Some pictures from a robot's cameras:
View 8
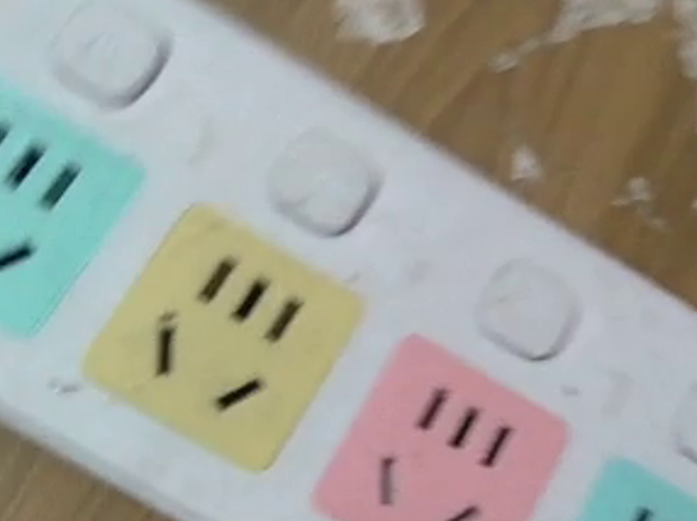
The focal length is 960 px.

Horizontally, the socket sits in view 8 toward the left.
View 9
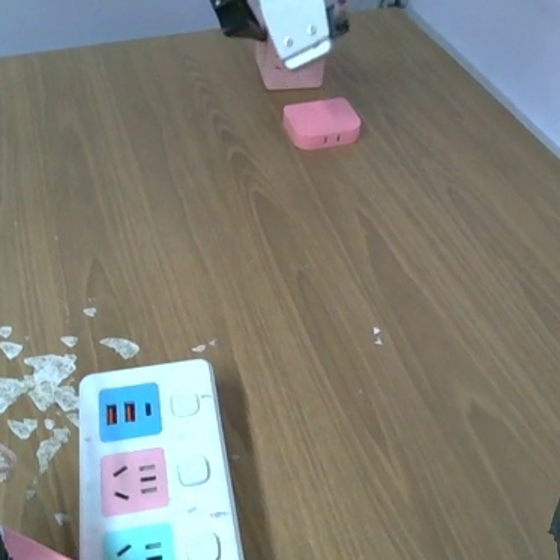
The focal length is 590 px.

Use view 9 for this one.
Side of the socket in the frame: left.
